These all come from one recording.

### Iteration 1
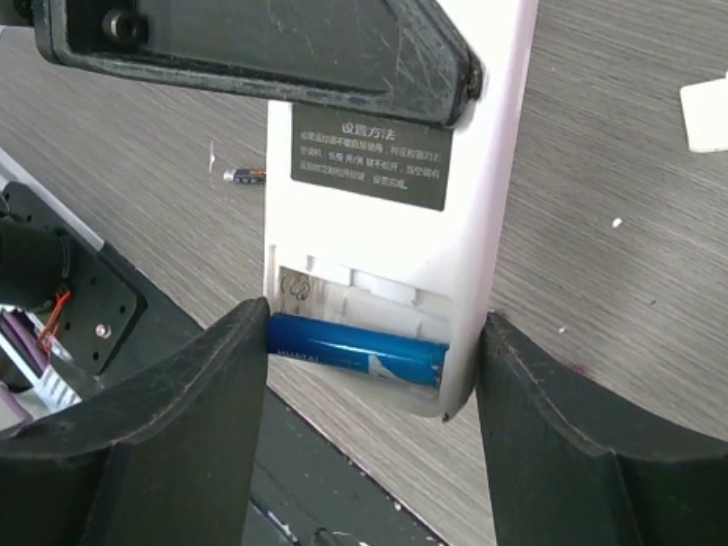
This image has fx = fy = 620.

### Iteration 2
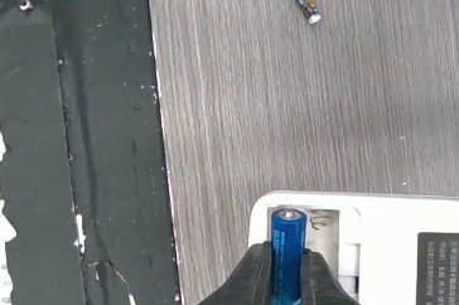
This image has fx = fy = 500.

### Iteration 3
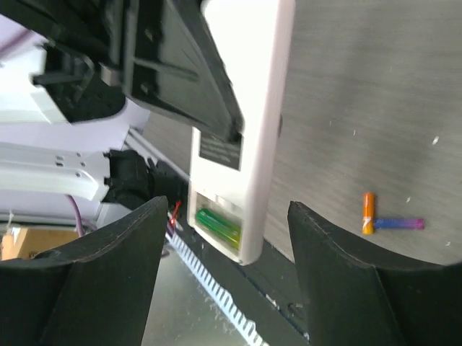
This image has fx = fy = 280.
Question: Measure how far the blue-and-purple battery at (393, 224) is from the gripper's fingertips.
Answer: Estimated at 20.3 cm.

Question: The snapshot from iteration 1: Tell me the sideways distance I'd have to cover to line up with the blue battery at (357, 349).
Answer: 0.3 cm left, more or less.

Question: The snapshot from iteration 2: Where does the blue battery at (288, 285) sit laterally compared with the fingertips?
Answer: For the blue battery at (288, 285): 0.1 cm right.

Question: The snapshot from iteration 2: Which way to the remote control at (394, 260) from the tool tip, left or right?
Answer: Looks like right.

